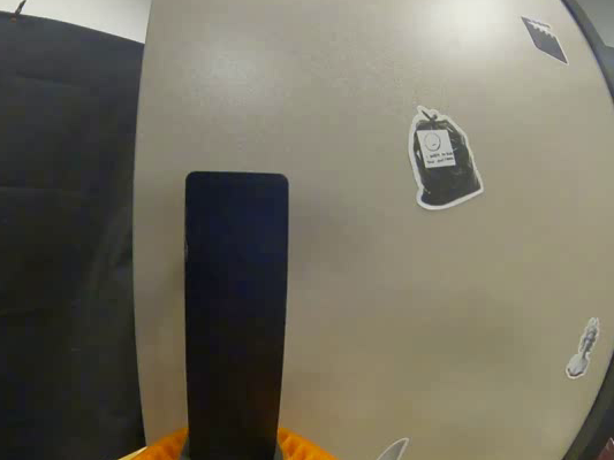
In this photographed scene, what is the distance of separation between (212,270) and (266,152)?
71 millimetres

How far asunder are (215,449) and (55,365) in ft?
3.448

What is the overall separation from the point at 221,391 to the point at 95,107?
1.221 metres

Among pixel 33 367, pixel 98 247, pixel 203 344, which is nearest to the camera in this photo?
pixel 203 344

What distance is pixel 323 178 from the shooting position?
0.164 metres

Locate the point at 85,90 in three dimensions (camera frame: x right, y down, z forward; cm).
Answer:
(-67.3, -54.2, 98.4)

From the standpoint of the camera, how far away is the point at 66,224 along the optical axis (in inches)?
36.57

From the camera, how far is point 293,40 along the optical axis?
0.168m

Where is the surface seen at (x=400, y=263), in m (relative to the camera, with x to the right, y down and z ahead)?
(0.043, 0.017, 0.168)

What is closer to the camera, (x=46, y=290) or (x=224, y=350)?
(x=224, y=350)

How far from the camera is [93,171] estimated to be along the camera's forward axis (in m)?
1.015

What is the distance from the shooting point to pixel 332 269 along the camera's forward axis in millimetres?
163

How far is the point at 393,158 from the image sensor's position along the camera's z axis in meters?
0.171

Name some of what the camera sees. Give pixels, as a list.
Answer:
- cabinet door (412, 300)

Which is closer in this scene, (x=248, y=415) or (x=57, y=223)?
(x=248, y=415)

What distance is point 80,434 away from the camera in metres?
0.831

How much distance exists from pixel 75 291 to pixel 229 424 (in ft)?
3.454

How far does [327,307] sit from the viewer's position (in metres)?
0.161
